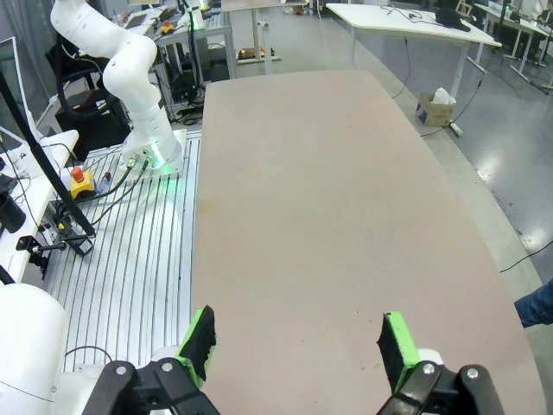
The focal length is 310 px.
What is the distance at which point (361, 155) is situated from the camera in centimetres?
73.7

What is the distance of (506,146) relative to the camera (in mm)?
2156

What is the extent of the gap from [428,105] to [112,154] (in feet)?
7.510

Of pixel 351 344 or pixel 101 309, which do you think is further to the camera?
pixel 101 309

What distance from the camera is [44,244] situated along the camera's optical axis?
0.736m

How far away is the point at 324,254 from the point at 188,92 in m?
2.409

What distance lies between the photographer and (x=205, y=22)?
6.825 feet

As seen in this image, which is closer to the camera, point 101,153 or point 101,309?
point 101,309

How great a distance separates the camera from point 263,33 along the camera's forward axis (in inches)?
79.35

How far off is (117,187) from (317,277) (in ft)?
2.253

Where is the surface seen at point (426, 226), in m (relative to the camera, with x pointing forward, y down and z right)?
(0.592, 0.019, 0.311)

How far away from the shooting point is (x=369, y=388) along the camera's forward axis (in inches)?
16.04

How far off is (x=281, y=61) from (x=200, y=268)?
3.200 meters

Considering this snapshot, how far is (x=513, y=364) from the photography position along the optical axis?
38.6cm

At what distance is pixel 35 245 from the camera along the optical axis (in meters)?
0.667

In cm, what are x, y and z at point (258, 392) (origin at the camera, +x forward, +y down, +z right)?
(41.7, 26.5, -2.7)

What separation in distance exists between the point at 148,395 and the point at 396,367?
3.39 inches

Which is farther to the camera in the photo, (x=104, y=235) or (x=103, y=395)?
(x=104, y=235)

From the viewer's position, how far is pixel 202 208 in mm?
657

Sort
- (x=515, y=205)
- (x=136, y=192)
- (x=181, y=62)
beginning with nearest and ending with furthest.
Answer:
(x=136, y=192), (x=515, y=205), (x=181, y=62)

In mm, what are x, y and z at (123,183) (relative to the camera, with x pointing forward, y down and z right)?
(922, -108, -497)

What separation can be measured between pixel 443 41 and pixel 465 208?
65.84 inches

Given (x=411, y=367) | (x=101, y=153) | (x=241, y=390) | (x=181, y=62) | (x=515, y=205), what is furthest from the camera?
(x=181, y=62)
